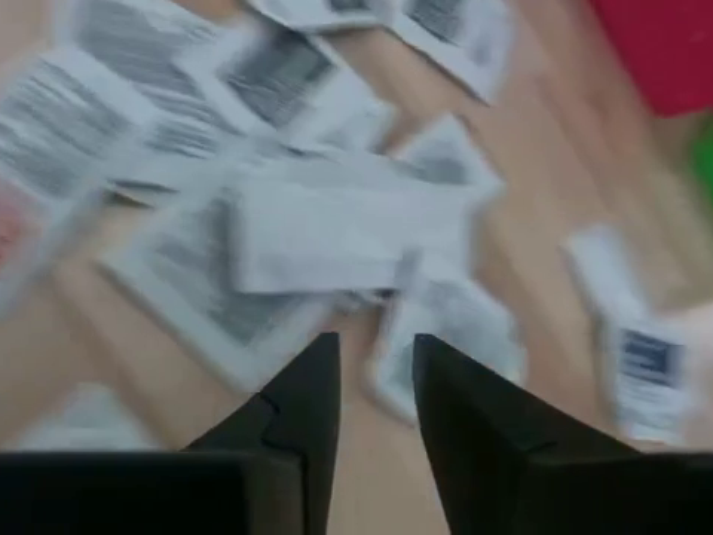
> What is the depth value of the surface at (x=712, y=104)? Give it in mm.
The camera is 235 millimetres from the surface at (x=712, y=104).
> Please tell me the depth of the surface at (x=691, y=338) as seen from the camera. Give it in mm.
226 millimetres from the camera.
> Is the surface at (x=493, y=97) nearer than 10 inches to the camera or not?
Yes
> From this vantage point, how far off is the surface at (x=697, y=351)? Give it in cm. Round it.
Depth: 23 centimetres.
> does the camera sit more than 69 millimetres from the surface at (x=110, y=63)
Yes
